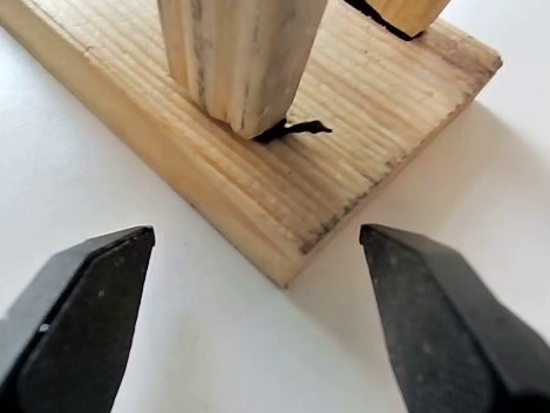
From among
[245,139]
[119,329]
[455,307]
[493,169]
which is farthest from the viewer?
[493,169]

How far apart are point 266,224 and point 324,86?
0.199ft

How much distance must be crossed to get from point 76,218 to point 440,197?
0.13m

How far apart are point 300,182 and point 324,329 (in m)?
0.04

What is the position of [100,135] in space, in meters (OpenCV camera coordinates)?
(-0.066, -0.027, 0.134)

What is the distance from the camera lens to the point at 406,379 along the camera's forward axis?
0.245ft

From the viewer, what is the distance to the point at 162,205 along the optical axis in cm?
12.2

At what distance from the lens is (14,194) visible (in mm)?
118

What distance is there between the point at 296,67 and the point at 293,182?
3.2 cm

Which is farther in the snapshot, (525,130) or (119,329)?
(525,130)

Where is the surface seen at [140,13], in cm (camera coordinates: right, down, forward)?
(-5.0, -7.2, 13.4)

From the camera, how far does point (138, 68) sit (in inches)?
4.73

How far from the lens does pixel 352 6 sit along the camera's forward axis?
0.530 ft

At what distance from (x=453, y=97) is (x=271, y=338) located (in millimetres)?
113

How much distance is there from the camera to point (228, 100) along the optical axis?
0.10m

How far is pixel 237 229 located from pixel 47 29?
0.10m

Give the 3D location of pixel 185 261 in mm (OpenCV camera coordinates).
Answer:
(-29, 17, 113)

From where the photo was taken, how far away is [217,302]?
0.353 ft

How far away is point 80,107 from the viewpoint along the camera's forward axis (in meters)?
0.14

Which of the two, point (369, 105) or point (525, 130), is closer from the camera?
point (369, 105)

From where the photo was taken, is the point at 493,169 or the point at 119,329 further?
the point at 493,169

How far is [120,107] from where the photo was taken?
12.1cm

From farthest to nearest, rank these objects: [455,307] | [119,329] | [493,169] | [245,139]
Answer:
[493,169], [245,139], [119,329], [455,307]
